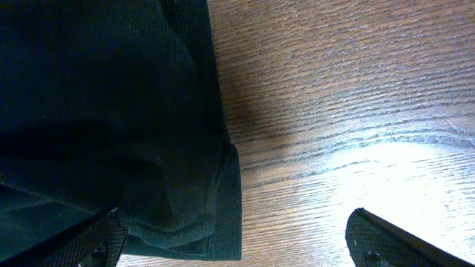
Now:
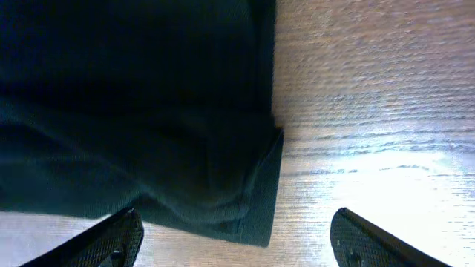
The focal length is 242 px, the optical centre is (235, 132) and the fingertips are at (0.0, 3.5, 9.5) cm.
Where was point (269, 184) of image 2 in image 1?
[232, 198]
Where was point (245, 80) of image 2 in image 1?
[195, 104]
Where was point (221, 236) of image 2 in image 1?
[193, 256]
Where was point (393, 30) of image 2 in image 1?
[320, 41]
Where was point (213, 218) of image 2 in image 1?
[180, 240]
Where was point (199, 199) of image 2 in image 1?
[161, 224]
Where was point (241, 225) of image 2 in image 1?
[211, 243]
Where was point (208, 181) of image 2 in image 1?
[170, 206]
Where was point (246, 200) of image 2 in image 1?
[210, 217]
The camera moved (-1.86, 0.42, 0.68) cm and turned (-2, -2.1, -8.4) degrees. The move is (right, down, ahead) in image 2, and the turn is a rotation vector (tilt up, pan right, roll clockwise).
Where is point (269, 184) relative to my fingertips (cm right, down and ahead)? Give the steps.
Same point in image 1: (232, 198)
Lens distortion: small
With the camera's turn undone = (232, 198) rotated by (2, 2.1, 8.4) degrees = (232, 189)
Disparity in x = 232 − 269 = -37 px
Pixels from centre = 232 − 235 = -3 px
Depth = (focal length × move right − pixels from centre × move ahead) ÷ disparity = (242 × (-1.86) − (-3) × 0.68) ÷ (-37) = (-450.12 − (-2.04)) ÷ (-37) = -448.08 ÷ (-37) = 12.1 cm
Right of the camera = (x − centre x) × depth ÷ focal length = (269 − 235) × 12.1 ÷ 242 = 1.7 cm
Down from the camera = (y − centre y) × depth ÷ focal length = (184 − 132) × 12.1 ÷ 242 = 2.6 cm
Offset = (right, down, depth) − fingertips = (1.7, 2.6, 12.1) − (0.0, 3.5, 9.5) = (1.7, -0.9, 2.6) cm
Between the fingers? no
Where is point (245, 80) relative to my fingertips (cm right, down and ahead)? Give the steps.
Same point in image 1: (195, 104)
Lens distortion: small
With the camera's turn undone = (195, 104) rotated by (2, 2.1, 8.4) degrees = (209, 91)
Disparity in x = 209 − 245 = -36 px
Pixels from centre = 209 − 235 = -26 px
Depth = (focal length × move right − pixels from centre × move ahead) ÷ disparity = (242 × (-1.86) − (-26) × 0.68) ÷ (-36) = (-450.12 − (-17.68)) ÷ (-36) = -432.44 ÷ (-36) = 12.0 cm
Right of the camera = (x − centre x) × depth ÷ focal length = (245 − 235) × 12.0 ÷ 242 = 0.5 cm
Down from the camera = (y − centre y) × depth ÷ focal length = (80 − 132) × 12.0 ÷ 242 = -2.6 cm
Offset = (right, down, depth) − fingertips = (0.5, -2.6, 12.0) − (0.0, 3.5, 9.5) = (0.5, -6.1, 2.5) cm
Between the fingers? no
